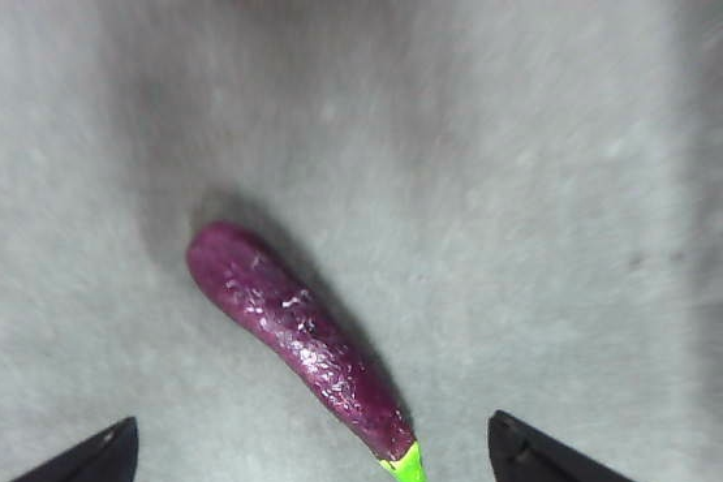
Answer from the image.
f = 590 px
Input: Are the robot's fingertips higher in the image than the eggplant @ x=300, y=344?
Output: Nope.
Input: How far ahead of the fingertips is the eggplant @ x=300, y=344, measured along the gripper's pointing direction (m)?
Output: About 0.134 m, forward only.
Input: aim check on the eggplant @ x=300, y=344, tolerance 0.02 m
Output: nope
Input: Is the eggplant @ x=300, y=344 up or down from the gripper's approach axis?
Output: Move the gripper down.
